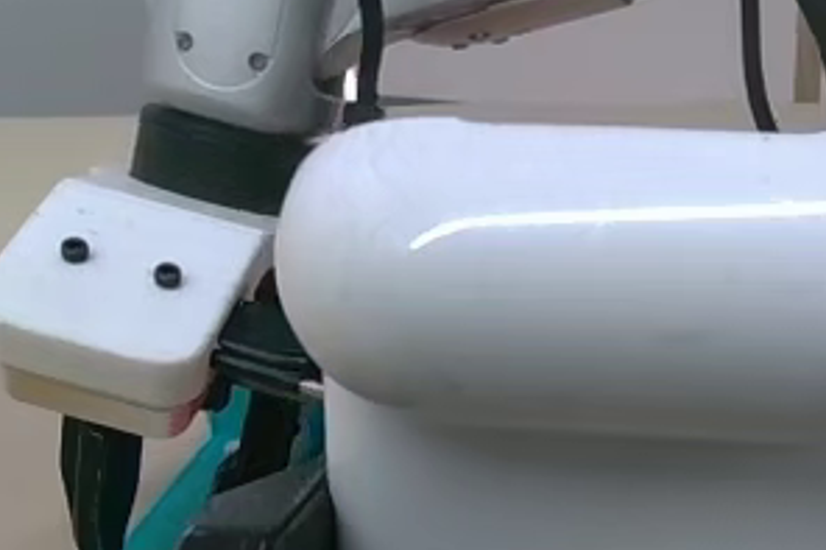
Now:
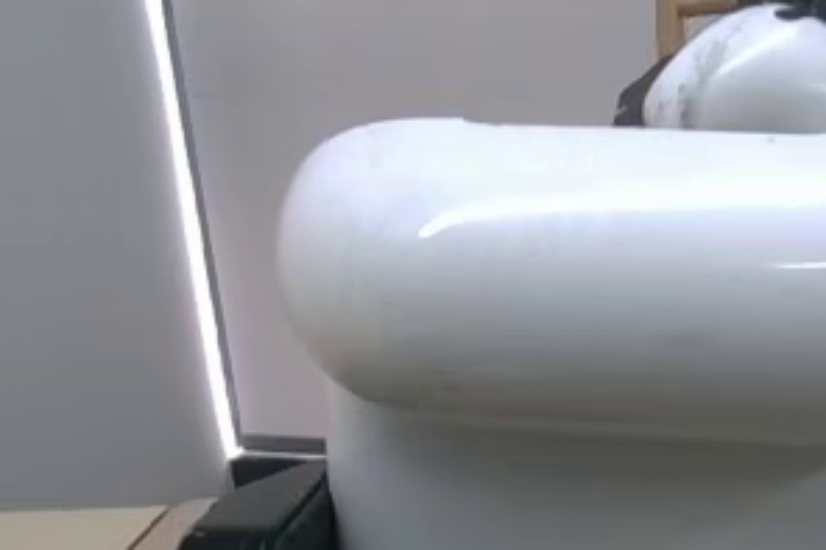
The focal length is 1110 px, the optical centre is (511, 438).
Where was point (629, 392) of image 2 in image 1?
moved
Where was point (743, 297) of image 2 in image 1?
moved
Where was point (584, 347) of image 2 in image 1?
moved
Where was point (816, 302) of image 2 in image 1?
moved
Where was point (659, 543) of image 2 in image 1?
moved
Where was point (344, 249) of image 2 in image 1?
moved
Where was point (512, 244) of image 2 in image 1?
moved
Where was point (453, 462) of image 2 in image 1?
moved
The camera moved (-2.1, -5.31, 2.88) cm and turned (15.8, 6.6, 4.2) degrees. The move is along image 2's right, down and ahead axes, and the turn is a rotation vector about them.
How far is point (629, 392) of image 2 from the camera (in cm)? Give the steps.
In image 1: it moved, so can't triangulate
Depth by eye ~ 7.3 cm
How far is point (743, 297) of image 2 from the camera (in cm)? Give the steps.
In image 1: it moved, so can't triangulate
Depth by eye ~ 6.9 cm
